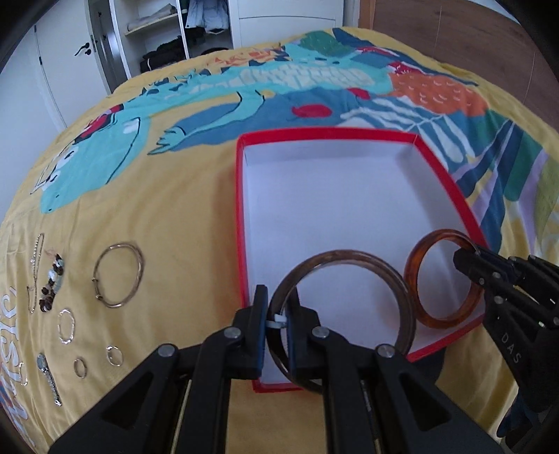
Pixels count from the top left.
Pixel (298, 185) is farther from the camera than pixel (443, 306) by 6.9 cm.
The estimated depth of pixel (350, 207) from the camera is 18.9 cm.
The estimated depth of pixel (295, 57) from the camera is 53.3 cm.
The depth of pixel (213, 327) is 13.9 cm.
